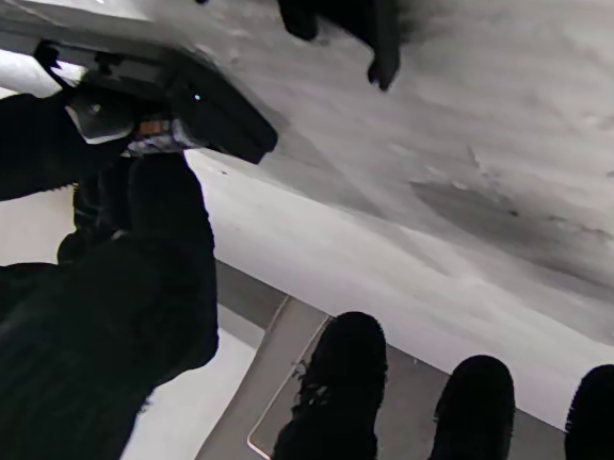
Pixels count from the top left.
Is the remote seen at column 188, row 101 more distant from the camera than 30 centimetres? Return a boolean.
Answer: false
Is the point at column 318, row 105 more distant from the camera than 7 centimetres? Return a boolean.
Answer: true
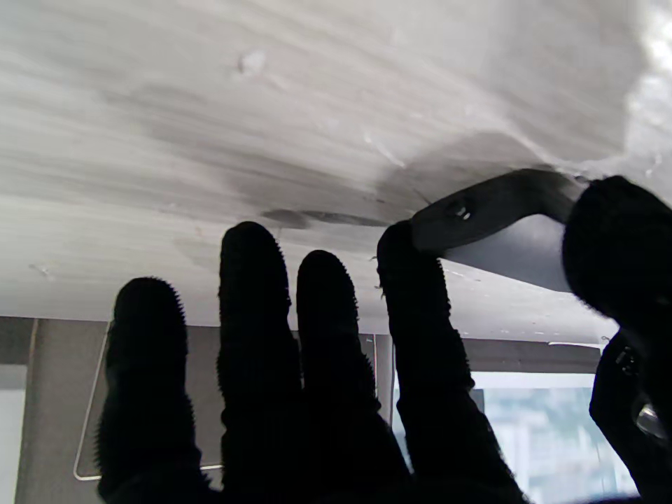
Is the point at column 602, row 71 more distant from the camera than 13 centimetres? Return a boolean.
Answer: false
Is the point at column 374, row 92 more distant from the camera than 10 centimetres? Return a boolean.
Answer: false
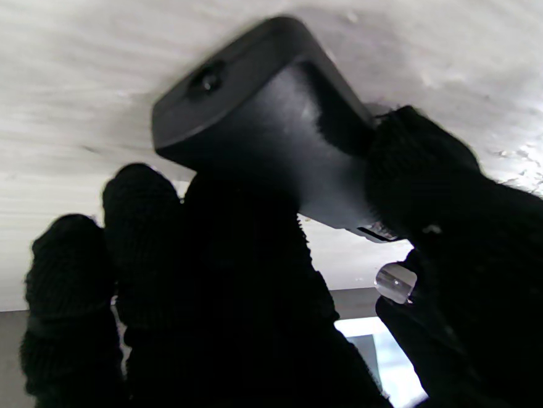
Is the point at column 19, row 155 more distant from the camera than 3.7 centimetres? Return a boolean.
Answer: true
Is the point at column 439, row 93 more distant from the camera than 4 centimetres? Return a boolean.
Answer: true
